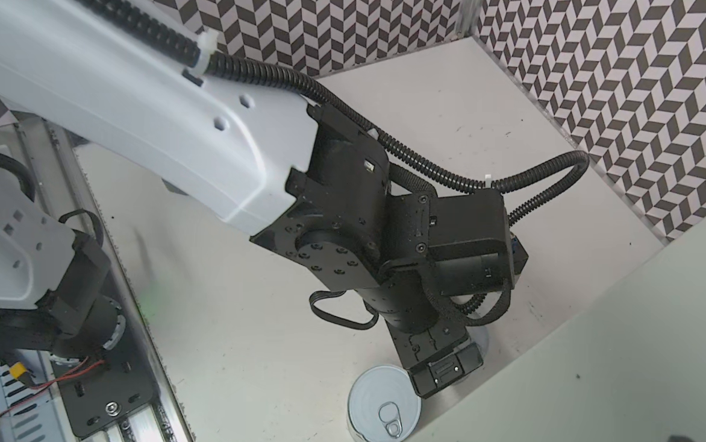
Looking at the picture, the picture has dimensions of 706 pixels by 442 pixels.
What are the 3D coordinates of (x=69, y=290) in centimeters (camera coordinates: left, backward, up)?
(22.7, -38.1, -5.6)

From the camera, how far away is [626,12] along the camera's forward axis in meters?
0.534

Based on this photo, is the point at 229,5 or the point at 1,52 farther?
the point at 229,5

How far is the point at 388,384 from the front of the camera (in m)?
0.393

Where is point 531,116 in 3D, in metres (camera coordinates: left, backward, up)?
(-0.349, -0.735, 0.189)

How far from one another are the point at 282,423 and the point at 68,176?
0.390 metres

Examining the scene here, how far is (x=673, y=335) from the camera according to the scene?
0.149m

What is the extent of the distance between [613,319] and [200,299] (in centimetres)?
46.3

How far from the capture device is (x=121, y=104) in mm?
190

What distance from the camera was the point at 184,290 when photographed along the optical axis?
0.521 metres

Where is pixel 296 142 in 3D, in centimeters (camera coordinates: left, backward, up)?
(2.6, -21.5, 3.7)

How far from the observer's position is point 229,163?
201 mm

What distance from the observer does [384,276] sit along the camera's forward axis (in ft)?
0.844

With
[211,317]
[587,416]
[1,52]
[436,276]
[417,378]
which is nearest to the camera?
[587,416]

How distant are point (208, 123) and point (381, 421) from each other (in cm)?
30.0

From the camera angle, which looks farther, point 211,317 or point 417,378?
point 211,317

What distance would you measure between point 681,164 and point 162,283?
2.392ft

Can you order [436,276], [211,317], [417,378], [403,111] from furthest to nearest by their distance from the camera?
[403,111] → [211,317] → [417,378] → [436,276]

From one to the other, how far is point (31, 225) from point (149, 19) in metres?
0.228

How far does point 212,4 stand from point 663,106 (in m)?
0.653

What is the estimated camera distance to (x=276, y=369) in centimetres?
47.3

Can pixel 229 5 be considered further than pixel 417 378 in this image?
Yes

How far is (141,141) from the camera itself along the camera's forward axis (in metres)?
0.202
